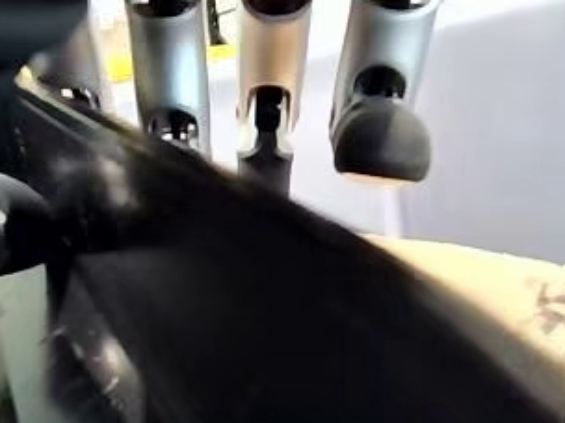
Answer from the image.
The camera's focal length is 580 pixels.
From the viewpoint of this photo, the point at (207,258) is 3.3 in away.
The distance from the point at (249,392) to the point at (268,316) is 0.4 in.
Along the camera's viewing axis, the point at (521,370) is 2.6 in out.
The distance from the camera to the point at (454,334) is 2.7 in.
